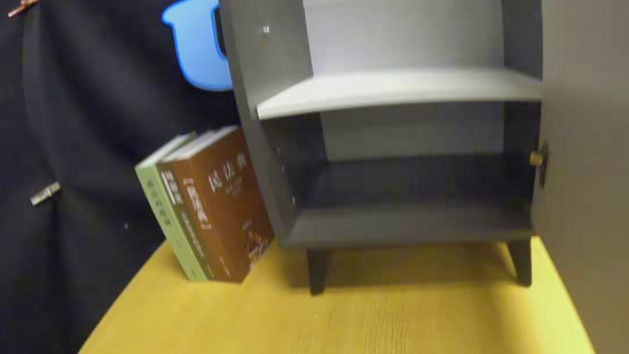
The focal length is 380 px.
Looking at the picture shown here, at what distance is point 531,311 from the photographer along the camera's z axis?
395mm

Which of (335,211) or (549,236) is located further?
(335,211)

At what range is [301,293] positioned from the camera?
55.3 centimetres

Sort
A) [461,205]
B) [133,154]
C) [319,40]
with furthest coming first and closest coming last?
[133,154]
[319,40]
[461,205]

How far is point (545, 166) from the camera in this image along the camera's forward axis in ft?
1.162

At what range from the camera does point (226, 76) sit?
2.543 ft

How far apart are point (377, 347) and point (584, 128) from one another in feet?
1.209

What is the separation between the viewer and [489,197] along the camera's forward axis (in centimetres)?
49.4

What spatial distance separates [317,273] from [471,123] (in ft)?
1.353

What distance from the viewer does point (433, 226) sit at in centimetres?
45.2

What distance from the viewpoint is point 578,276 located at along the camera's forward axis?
27.2 centimetres

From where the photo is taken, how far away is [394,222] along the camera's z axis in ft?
1.569

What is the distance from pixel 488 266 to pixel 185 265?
51.8 cm

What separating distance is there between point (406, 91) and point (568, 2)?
19.7 cm

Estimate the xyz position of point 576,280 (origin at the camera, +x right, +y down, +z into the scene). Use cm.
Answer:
(24.2, 10.2, 27.4)

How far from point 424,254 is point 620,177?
39.2cm

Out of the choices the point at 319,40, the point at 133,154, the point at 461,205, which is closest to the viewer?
the point at 461,205

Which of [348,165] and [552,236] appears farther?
[348,165]

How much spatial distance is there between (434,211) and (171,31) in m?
0.711

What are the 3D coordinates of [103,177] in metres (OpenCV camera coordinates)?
(-0.558, -0.034, 0.881)

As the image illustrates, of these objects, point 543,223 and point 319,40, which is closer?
point 543,223

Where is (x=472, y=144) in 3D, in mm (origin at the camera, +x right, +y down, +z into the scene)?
(292, -79, 666)

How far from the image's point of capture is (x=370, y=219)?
50.1 centimetres
